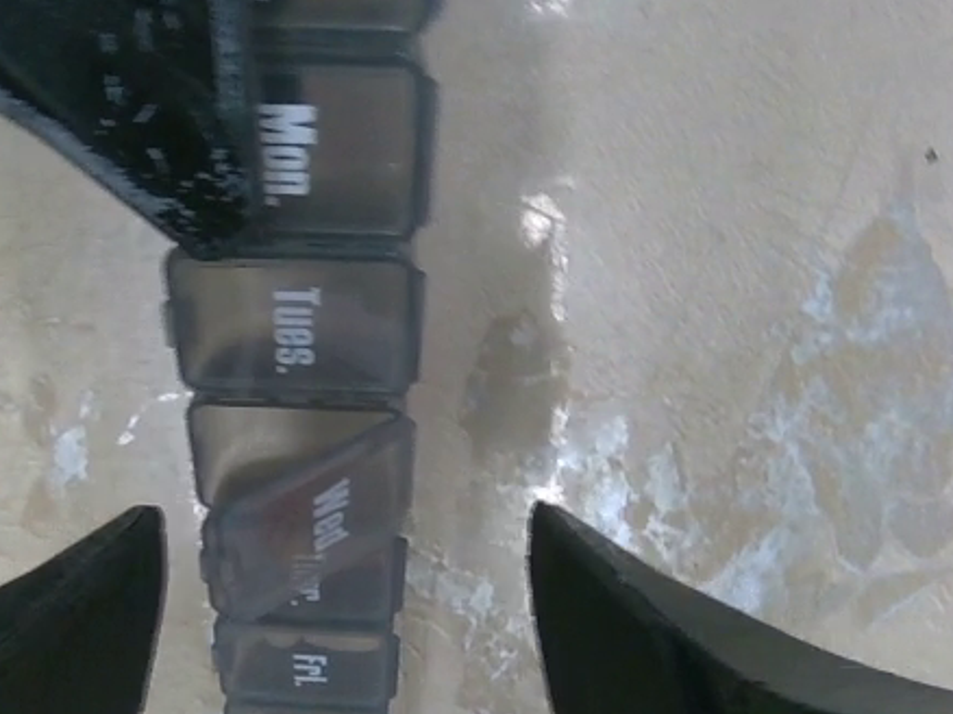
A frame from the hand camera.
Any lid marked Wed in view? yes
